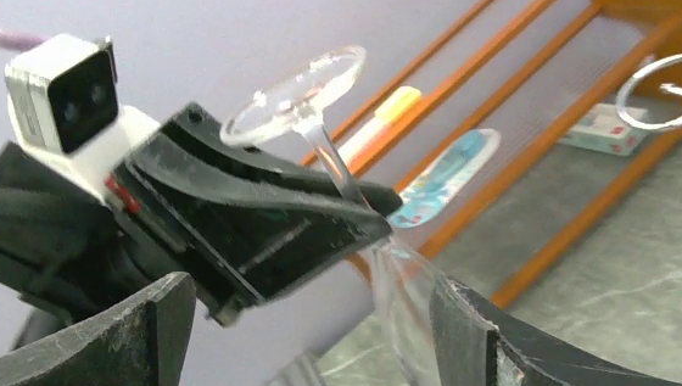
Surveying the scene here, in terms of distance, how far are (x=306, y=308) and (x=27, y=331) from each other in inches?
18.76

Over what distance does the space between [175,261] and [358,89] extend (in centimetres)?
46.7

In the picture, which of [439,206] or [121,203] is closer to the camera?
[121,203]

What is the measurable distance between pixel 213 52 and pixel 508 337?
57.2cm

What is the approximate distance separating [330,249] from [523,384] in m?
0.18

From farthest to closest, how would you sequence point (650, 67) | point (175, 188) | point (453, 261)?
1. point (453, 261)
2. point (650, 67)
3. point (175, 188)

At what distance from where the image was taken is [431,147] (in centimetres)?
72.3

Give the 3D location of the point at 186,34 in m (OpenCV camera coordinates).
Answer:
(-0.171, -0.174, 0.589)

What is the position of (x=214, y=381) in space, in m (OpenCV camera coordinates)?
(-0.186, 0.277, 0.758)

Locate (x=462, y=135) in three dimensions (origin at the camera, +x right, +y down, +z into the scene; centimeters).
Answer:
(15.0, -7.1, 66.4)

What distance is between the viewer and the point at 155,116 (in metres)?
0.60

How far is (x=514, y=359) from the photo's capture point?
0.269 feet

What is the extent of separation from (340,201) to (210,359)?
0.58 metres

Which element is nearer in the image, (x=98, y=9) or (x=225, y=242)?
(x=225, y=242)

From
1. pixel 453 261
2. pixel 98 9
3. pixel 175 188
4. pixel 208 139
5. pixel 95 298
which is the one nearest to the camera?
pixel 175 188

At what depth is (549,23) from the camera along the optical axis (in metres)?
0.71

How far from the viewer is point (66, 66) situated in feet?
0.74

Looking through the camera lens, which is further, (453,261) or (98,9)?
(453,261)

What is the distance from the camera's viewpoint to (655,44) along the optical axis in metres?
0.60

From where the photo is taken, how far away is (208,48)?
60.1 centimetres

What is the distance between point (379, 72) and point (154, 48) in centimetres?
27.2

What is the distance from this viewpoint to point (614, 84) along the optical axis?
1.946ft

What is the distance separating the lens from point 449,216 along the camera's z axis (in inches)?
23.18
